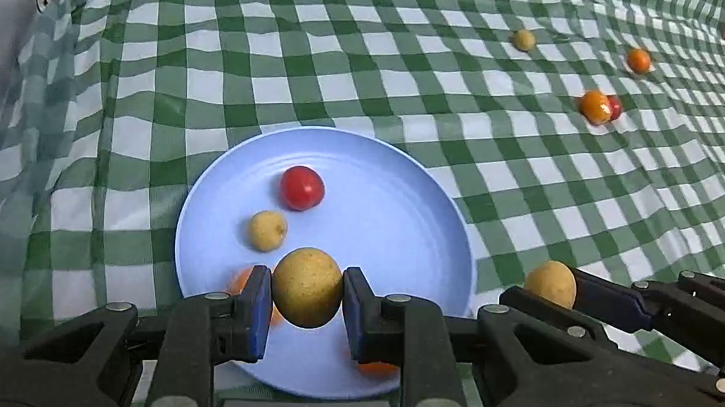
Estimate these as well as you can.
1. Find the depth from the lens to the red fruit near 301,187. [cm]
30.6cm or so.
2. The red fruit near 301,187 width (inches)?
Looks like 1.2in.
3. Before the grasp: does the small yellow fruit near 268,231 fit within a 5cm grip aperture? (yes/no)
yes
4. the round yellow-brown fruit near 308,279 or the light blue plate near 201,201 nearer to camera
It's the round yellow-brown fruit.
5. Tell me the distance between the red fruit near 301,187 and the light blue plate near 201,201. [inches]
Best guess: 2.7in.
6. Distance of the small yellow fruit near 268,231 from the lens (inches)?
It's roughly 11.1in from the lens.
